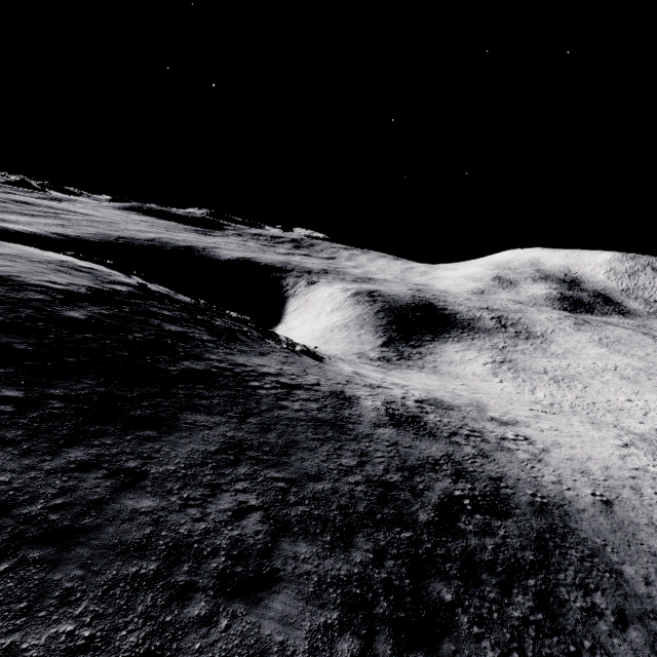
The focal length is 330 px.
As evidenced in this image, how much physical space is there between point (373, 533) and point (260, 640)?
460cm

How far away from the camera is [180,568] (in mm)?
7164

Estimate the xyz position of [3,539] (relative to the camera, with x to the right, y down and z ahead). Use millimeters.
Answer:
(-6348, 4122, 6418)

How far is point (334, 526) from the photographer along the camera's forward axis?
9.88m

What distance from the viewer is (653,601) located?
11.4 metres

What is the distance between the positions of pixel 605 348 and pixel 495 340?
22.6 m

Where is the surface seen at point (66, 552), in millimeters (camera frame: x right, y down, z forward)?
(-5283, 4518, 6617)

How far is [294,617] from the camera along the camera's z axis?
7113 mm

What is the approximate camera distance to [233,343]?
2111 cm

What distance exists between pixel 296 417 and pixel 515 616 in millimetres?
9695

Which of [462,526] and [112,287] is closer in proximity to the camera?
[462,526]

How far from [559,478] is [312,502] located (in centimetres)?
1521

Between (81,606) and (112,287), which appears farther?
(112,287)

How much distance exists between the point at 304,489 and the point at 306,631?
4.07m

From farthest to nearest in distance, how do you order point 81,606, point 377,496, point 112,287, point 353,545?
point 112,287 → point 377,496 → point 353,545 → point 81,606

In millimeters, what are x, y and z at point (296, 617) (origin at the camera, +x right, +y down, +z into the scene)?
(-702, 6271, 7129)

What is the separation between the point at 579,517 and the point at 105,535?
60.5 feet

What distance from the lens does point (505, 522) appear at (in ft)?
42.8

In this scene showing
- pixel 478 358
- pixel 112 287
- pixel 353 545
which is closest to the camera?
pixel 353 545

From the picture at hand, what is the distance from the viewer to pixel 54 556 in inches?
255

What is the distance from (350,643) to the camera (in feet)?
23.2

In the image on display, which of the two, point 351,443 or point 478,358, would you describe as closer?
point 351,443

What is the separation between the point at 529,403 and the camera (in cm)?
4144
